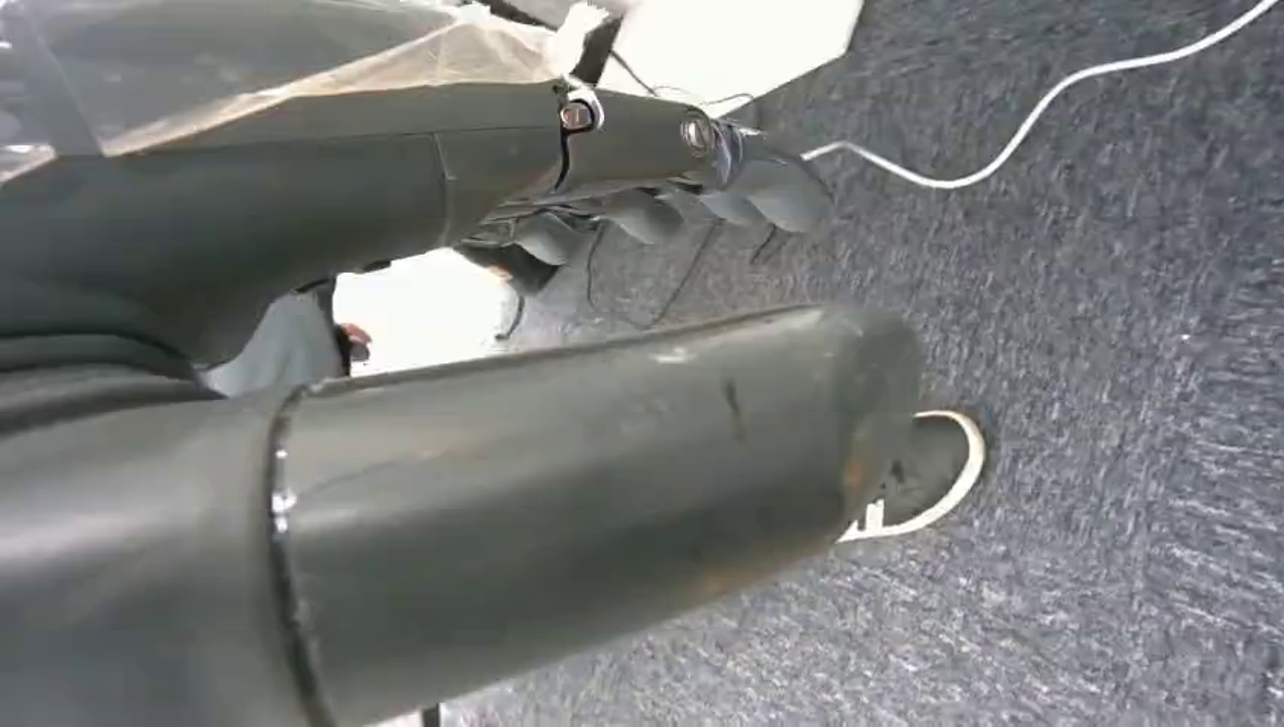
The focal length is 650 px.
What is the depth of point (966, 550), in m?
0.55
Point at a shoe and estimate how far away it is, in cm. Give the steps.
Pixel: (928, 480)
Edge pixels: (891, 535), (965, 417)
Apparent span = √((965 - 891)² + (535 - 417)²) = 139 px
Physical span ≈ 12.4 cm
Distance from the camera = focal length × physical span / apparent span = 650 × 12.4 / 139 = 58.0 cm
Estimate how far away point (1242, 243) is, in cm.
47.4
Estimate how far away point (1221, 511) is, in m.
0.44
